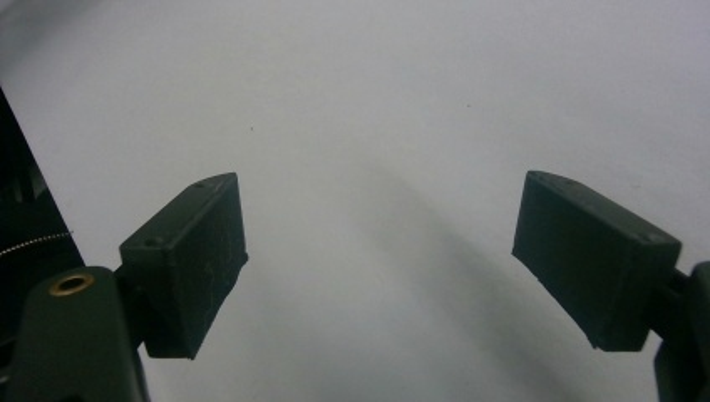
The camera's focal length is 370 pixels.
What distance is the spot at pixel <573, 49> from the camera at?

~16.4 cm

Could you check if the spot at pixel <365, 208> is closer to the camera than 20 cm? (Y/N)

Y

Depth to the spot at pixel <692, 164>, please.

~13.0 cm

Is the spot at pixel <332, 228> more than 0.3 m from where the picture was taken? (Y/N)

N

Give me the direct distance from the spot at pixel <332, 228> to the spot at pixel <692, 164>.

~13.7 cm

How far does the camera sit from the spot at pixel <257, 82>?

~21.1 cm

